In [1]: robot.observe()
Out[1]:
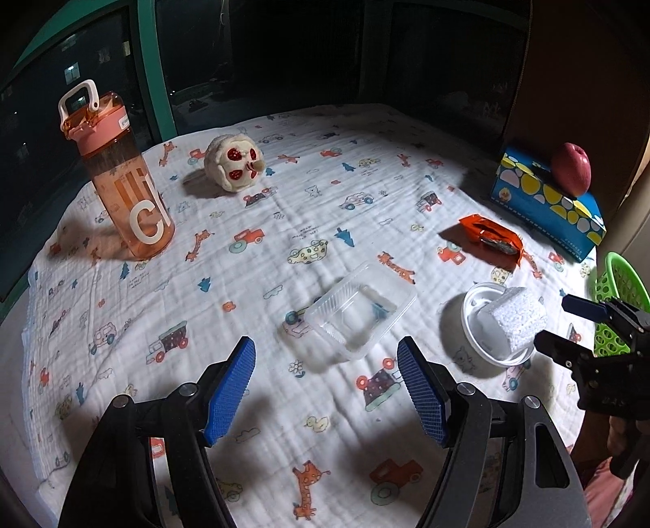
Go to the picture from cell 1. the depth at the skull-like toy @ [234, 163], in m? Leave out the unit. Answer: 0.298
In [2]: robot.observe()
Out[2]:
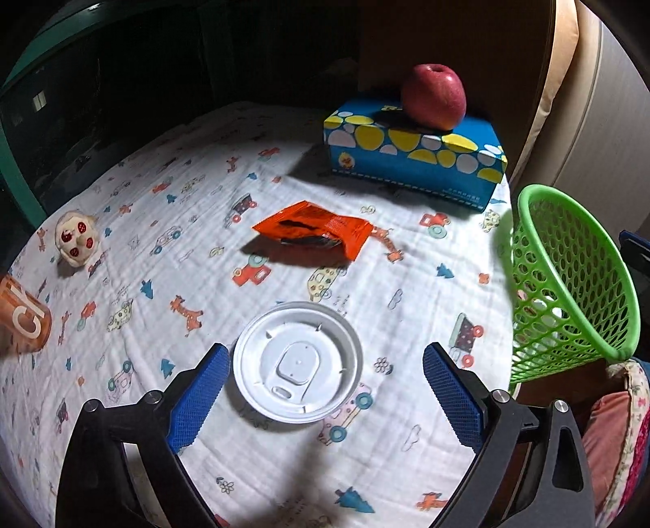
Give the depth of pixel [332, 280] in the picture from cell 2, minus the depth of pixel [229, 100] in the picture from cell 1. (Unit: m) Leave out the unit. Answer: -0.191
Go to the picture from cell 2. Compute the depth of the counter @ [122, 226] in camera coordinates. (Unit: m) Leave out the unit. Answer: 0.299
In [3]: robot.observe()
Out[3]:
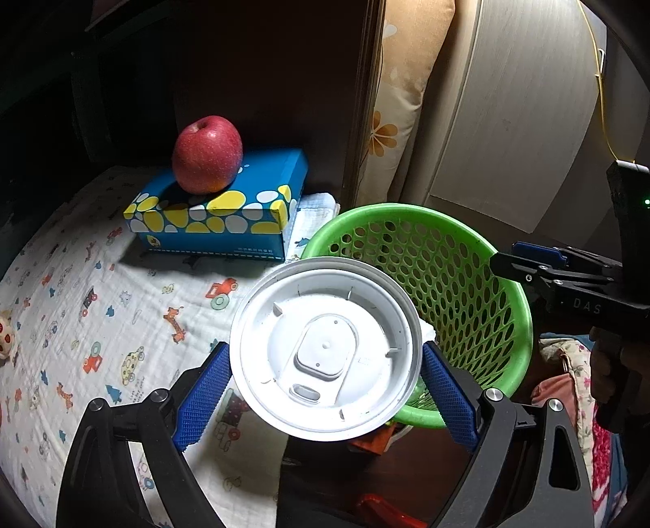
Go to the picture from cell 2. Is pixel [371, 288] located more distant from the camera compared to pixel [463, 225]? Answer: No
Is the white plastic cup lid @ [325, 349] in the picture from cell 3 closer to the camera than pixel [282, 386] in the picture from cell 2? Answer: Yes
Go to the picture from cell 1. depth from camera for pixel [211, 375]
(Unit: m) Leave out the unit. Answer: 0.084
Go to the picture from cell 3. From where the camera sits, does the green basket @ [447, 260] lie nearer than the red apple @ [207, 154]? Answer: No
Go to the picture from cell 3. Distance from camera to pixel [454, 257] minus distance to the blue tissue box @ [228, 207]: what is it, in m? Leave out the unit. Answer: 0.090
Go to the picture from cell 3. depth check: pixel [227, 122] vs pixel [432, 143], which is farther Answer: pixel [432, 143]
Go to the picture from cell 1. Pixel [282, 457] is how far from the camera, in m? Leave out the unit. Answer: 0.149
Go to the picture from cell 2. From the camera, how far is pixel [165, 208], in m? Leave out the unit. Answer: 0.313
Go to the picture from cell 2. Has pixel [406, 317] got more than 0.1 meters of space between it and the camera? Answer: Yes
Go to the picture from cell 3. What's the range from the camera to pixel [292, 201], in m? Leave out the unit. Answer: 0.268
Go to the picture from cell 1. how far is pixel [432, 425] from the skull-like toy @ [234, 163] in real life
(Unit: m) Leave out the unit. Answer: 0.345
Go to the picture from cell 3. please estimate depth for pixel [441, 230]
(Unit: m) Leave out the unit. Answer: 0.315
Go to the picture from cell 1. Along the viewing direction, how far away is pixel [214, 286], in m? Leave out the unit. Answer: 0.244
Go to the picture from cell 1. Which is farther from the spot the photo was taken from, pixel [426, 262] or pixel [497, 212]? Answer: pixel [497, 212]
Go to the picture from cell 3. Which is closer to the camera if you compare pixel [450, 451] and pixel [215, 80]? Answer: pixel [215, 80]
